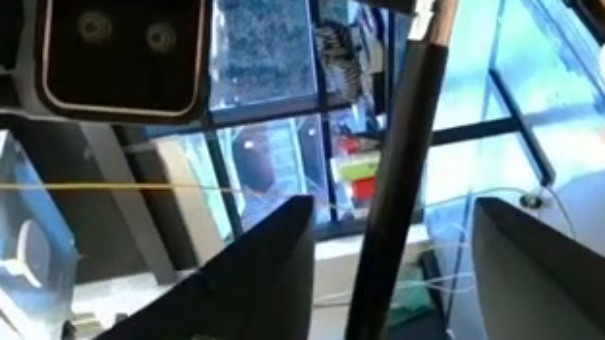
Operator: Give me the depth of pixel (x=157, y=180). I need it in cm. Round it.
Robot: 466 centimeters
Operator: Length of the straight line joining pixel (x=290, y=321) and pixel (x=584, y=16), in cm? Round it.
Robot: 65 centimeters
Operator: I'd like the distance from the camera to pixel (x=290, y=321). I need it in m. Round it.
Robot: 0.08 meters
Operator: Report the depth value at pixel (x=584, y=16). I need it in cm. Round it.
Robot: 63 centimeters
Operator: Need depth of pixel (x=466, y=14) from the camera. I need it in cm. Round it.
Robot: 354 centimeters
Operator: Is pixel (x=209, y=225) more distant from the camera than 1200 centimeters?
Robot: no
